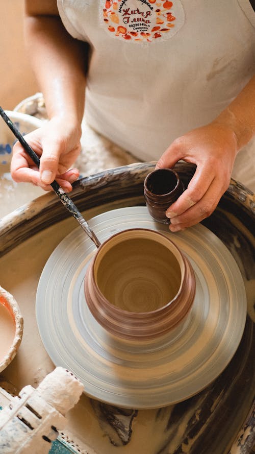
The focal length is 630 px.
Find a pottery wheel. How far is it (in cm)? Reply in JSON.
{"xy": [143, 358], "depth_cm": 88.0}
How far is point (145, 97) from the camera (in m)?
1.08
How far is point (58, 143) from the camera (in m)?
0.99
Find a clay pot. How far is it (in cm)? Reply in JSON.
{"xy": [139, 285], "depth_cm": 93.8}
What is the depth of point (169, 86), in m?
1.03
